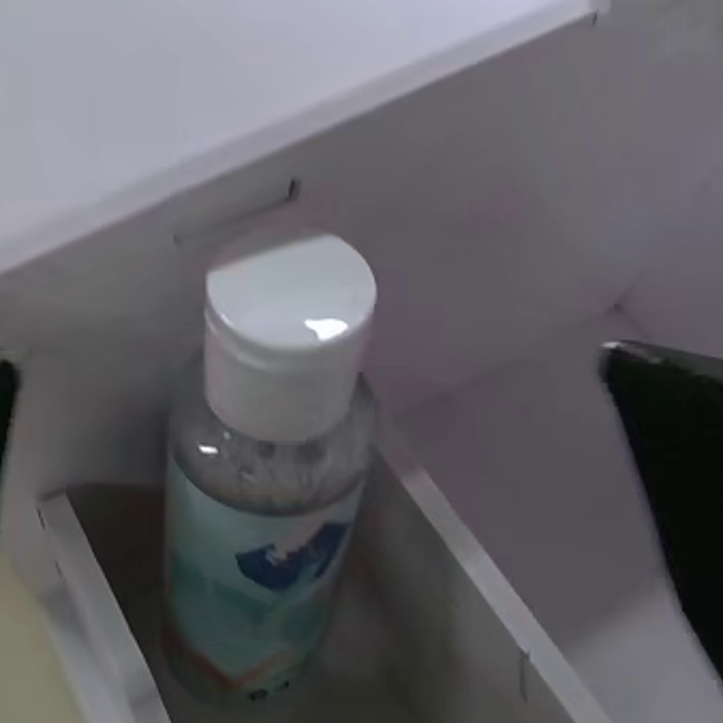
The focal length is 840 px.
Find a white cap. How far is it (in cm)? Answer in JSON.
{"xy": [291, 298], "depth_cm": 11.3}
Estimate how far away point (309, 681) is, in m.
0.183
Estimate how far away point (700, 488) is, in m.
0.082
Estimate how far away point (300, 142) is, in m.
0.112
